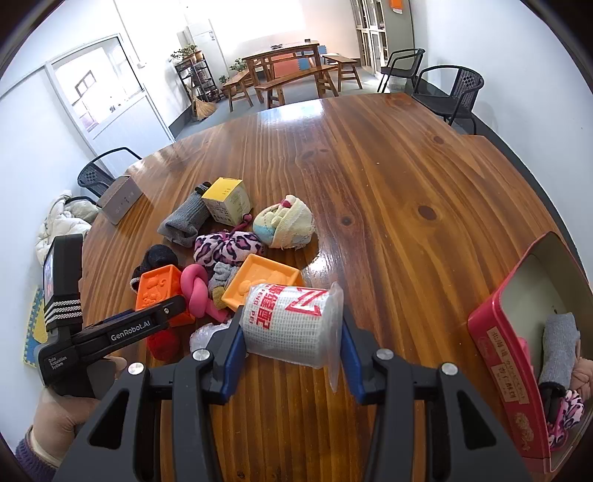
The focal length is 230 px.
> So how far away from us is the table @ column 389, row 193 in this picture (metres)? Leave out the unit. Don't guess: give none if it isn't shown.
0.294
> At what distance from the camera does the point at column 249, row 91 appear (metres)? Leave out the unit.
2.880
